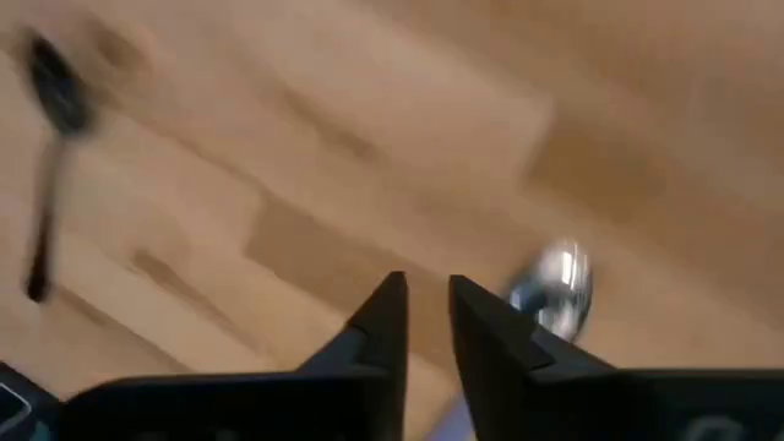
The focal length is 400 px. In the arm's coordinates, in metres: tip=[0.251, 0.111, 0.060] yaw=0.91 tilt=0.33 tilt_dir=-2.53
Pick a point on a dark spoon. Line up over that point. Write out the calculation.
Dark spoon: pixel (58, 87)
Going straight down, the gripper lands at: (474, 220)
Offset right in the picture: about -0.232 m
Offset up in the picture: about 0.059 m
Picture right, in the arm's axes = (cos(yaw), sin(yaw)) = (cos(0.91), sin(0.91)) = (0.614, 0.790)
Picture up, in the arm's axes = (-sin(yaw), cos(yaw)) = (-0.790, 0.614)
Move = offset right * picture right + offset up * picture up = -0.232 * (0.614, 0.790) + 0.059 * (-0.790, 0.614) = (-0.189, -0.147) m
Goal = tip + move = (0.251, 0.111) + (-0.189, -0.147) = (0.062, -0.036) m
Length of the move = sqrt((-0.189)^2 + (-0.147)^2) = 0.239 m
Lined up already (within 0.02 m)? 0.239 >= 0.02, so no
